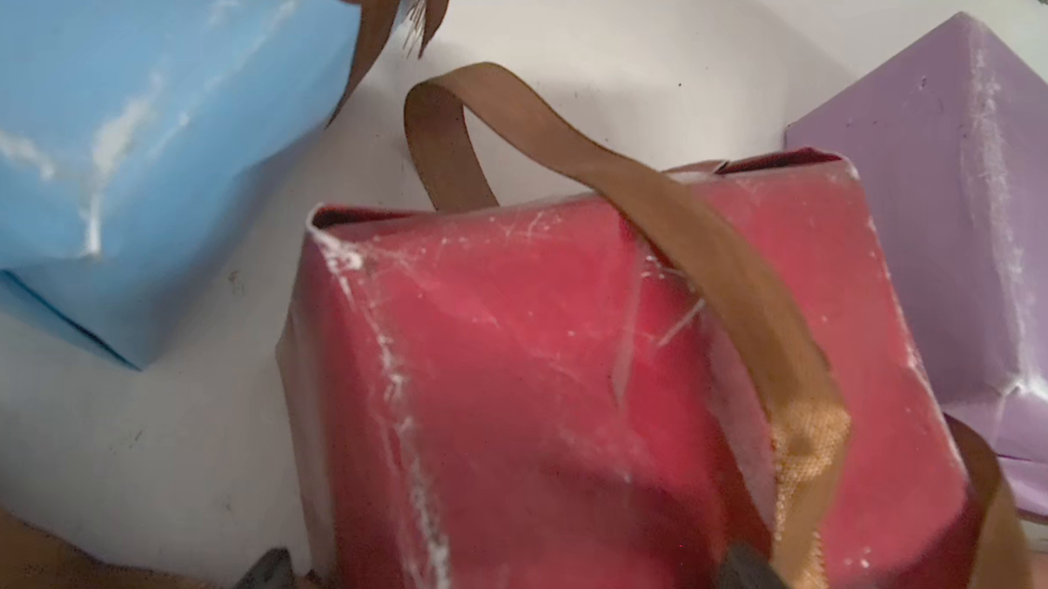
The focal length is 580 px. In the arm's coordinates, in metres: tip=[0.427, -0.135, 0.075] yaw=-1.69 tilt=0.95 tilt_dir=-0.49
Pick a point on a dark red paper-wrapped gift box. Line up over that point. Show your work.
Dark red paper-wrapped gift box: pixel (534, 435)
Spot straight below the gripper: (459, 547)
Offset right in the picture ≈ 0.002 m
Offset up in the picture ≈ 0.015 m
Picture right, in the arm's axes = (cos(yaw), sin(yaw)) = (cos(-1.69), sin(-1.69)) = (-0.119, -0.993)
Picture up, in the arm's axes = (-sin(yaw), cos(yaw)) = (0.993, -0.119)
Move = offset right × picture right + offset up × picture up = 0.002 × (-0.119, -0.993) + 0.015 × (0.993, -0.119) = (0.015, -0.004) m
Target = tip + move = (0.427, -0.135) + (0.015, -0.004) = (0.442, -0.139) m
Distance to move = √(0.015² + (-0.004)²) = 0.016 m
Lined up before the move (within 0.02 m)? 0.016 < 0.02, so yes
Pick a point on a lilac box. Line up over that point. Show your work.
Lilac box: pixel (1027, 243)
Spot straight below the gripper: (459, 547)
Offset right in the picture ≈ 0.183 m
Offset up in the picture ≈ 0.071 m
Picture right, in the arm's axes = (cos(yaw), sin(yaw)) = (cos(-1.69), sin(-1.69)) = (-0.119, -0.993)
Picture up, in the arm's axes = (-sin(yaw), cos(yaw)) = (0.993, -0.119)
Move = offset right × picture right + offset up × picture up = 0.183 × (-0.119, -0.993) + 0.071 × (0.993, -0.119) = (0.049, -0.190) m
Target = tip + move = (0.427, -0.135) + (0.049, -0.190) = (0.476, -0.325) m
Distance to move = √(0.049² + (-0.190)²) = 0.196 m
Lined up before the move (within 0.02 m)? 0.196 ≥ 0.02, so no
